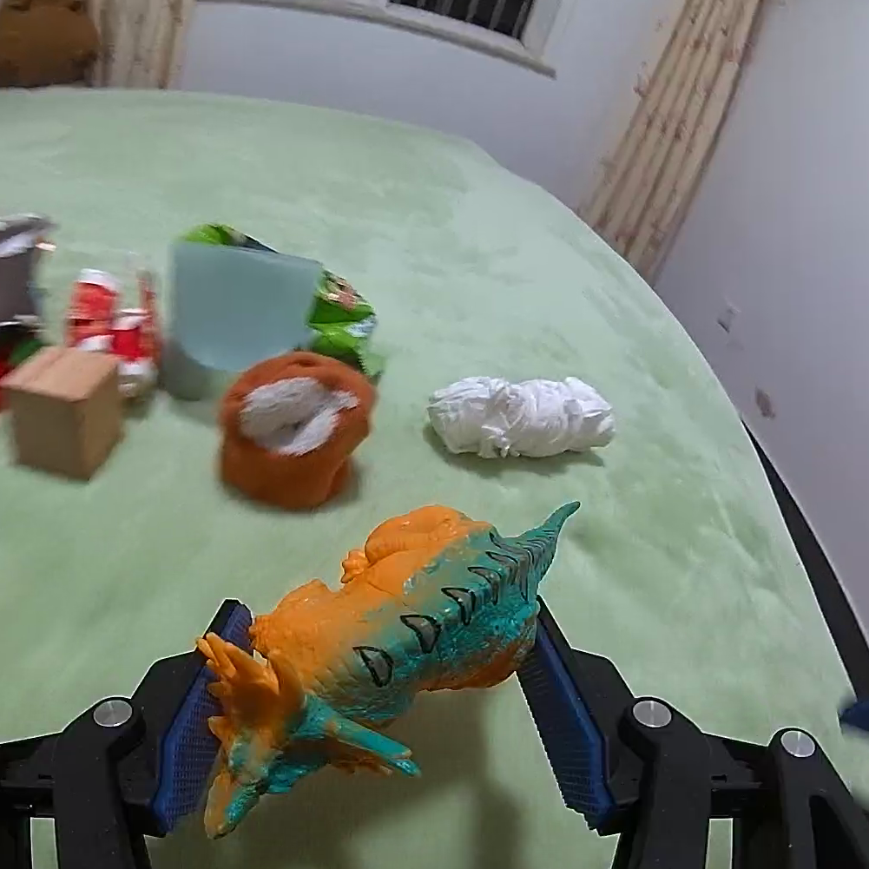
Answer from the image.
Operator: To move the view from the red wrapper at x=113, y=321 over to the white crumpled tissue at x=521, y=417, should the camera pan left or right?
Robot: right
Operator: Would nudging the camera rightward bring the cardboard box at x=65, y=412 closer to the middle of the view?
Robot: no
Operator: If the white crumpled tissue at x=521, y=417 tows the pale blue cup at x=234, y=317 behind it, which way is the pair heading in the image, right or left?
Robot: right
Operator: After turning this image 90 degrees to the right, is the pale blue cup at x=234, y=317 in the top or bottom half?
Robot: top
